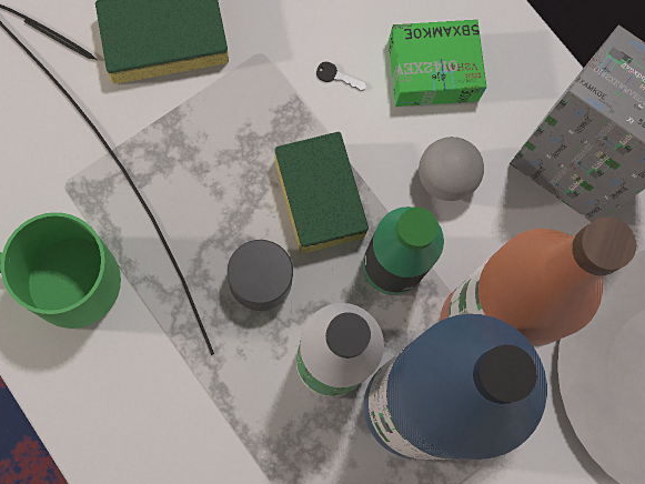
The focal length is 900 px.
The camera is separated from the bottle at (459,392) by 507 mm.
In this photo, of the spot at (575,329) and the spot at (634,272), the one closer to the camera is the spot at (575,329).
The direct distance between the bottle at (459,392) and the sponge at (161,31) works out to 471 mm.
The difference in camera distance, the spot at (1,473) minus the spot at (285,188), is 666 mm.
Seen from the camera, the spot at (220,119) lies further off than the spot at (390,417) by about 202 mm.
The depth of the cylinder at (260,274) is 760 mm.
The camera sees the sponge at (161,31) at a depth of 816 mm.
